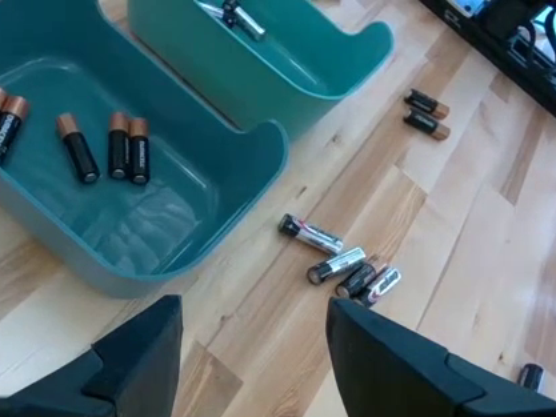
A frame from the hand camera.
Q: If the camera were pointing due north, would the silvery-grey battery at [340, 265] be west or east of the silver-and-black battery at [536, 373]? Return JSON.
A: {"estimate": "west"}
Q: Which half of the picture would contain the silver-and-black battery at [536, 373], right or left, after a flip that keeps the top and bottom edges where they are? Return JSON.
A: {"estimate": "left"}
